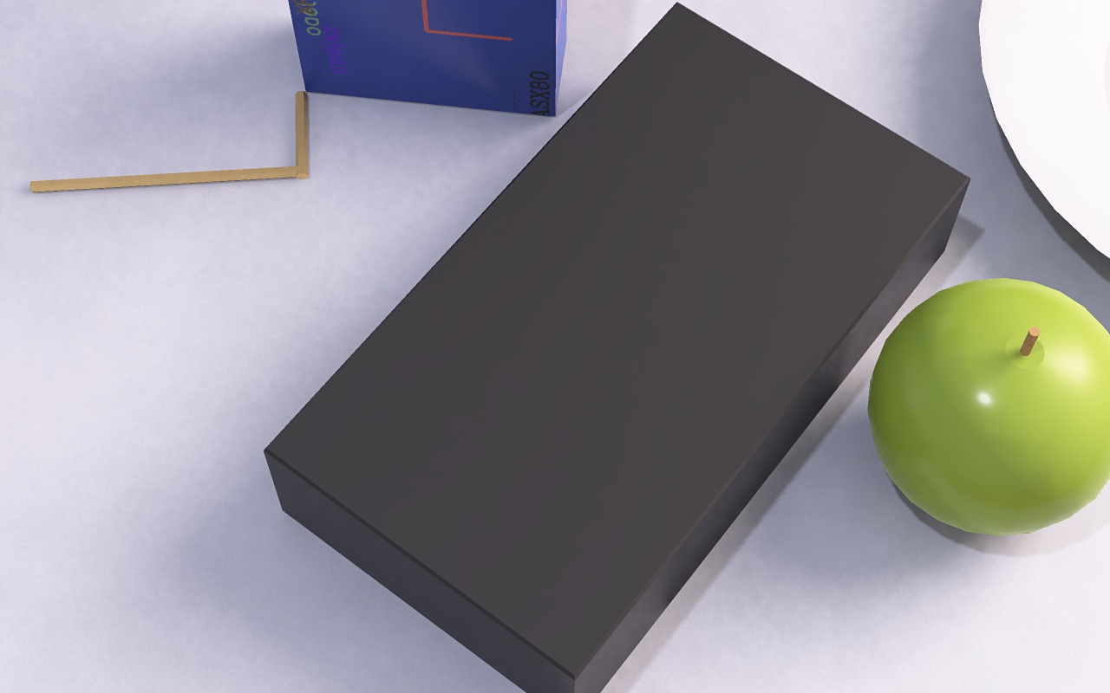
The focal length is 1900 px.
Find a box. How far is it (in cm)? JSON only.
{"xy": [617, 354], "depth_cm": 47.5}
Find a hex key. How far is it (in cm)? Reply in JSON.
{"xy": [199, 176], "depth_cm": 54.2}
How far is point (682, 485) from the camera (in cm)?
45.8
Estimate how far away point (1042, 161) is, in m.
0.525
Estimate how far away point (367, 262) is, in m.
0.533
